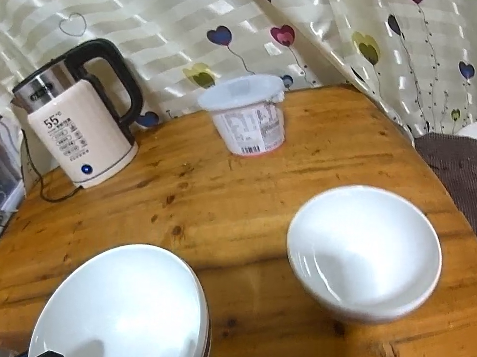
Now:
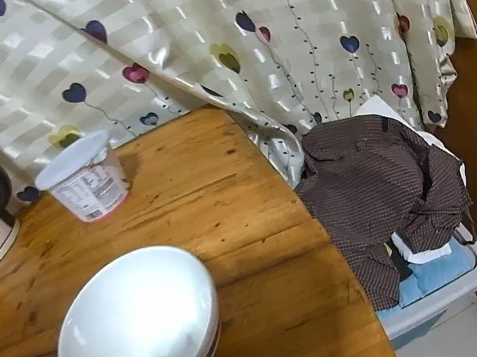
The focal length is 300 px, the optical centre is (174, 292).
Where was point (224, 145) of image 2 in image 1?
[374, 126]
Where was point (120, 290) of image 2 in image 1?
[339, 217]
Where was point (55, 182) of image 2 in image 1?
[229, 106]
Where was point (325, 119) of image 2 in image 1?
[432, 129]
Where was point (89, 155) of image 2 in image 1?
[269, 93]
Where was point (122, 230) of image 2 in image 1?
[285, 170]
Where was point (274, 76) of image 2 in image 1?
[404, 78]
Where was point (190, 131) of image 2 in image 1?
[335, 103]
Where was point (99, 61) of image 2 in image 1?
[250, 13]
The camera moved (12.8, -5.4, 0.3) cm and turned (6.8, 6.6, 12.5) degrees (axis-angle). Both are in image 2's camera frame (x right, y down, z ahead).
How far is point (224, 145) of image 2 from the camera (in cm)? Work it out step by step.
Same point in image 1: (374, 126)
Lens distortion: too large to triangulate
Depth by eye: about 36.4 cm
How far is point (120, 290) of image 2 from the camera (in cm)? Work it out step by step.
Same point in image 1: (339, 217)
Lens distortion: too large to triangulate
Depth by eye: about 21.4 cm
